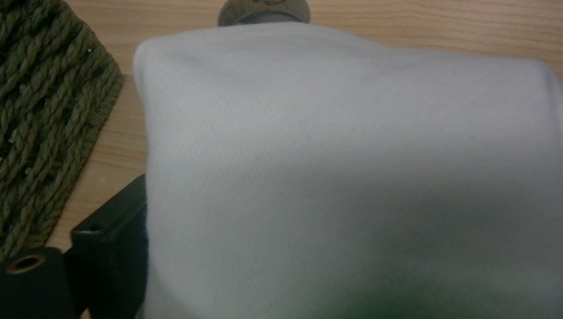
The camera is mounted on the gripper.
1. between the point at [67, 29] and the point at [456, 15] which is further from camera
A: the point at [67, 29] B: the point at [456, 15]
B: the point at [456, 15]
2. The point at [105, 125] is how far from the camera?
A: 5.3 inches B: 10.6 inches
A: 5.3 inches
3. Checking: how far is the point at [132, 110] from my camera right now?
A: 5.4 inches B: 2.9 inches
A: 5.4 inches
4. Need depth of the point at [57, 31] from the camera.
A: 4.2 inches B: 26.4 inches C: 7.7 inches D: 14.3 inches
A: 4.2 inches
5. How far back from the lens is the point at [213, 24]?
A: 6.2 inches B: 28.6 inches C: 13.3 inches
A: 6.2 inches
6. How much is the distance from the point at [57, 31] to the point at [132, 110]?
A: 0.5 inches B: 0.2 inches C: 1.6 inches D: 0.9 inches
C: 1.6 inches
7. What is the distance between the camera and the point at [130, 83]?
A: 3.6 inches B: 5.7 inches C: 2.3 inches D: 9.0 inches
B: 5.7 inches
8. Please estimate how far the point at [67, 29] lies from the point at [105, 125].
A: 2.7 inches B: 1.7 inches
B: 1.7 inches
